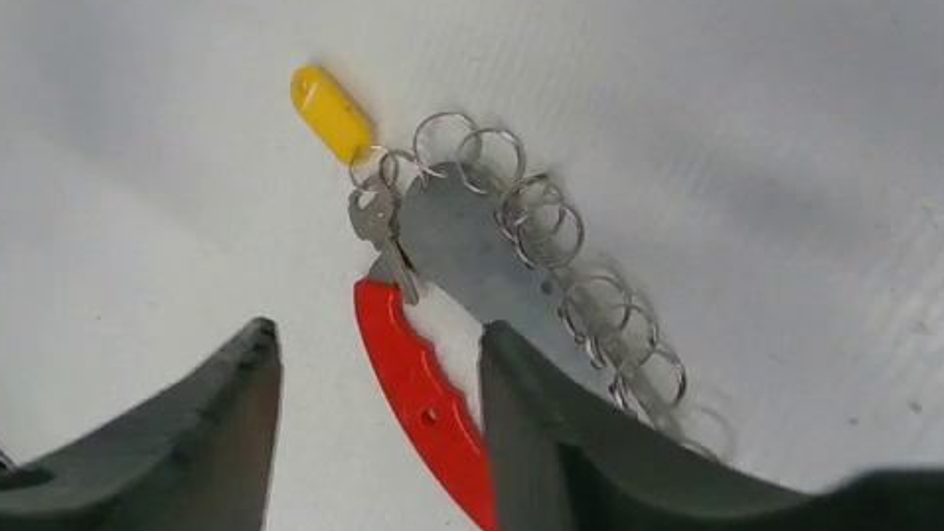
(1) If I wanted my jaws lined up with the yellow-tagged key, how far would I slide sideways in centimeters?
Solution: 2.6cm left
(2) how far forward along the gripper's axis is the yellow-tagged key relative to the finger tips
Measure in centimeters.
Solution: About 15.8cm
